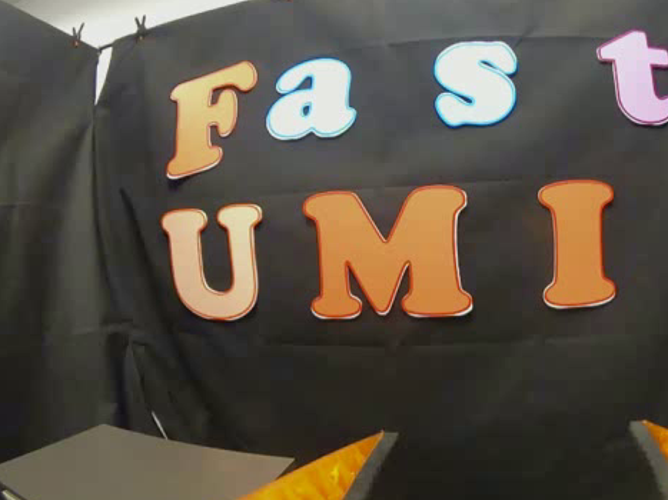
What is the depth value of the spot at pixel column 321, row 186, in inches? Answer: Close to 41.9 inches.
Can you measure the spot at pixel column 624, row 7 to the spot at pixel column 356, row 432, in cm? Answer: Around 142.0 centimetres, point to point.
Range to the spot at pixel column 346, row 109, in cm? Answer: That's 106.2 centimetres.
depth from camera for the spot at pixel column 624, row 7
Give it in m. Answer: Estimated at 0.862 metres.
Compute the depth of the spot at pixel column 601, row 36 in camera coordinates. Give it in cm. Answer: Somewhere near 87.9 centimetres.
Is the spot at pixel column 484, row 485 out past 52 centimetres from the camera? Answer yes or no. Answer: yes
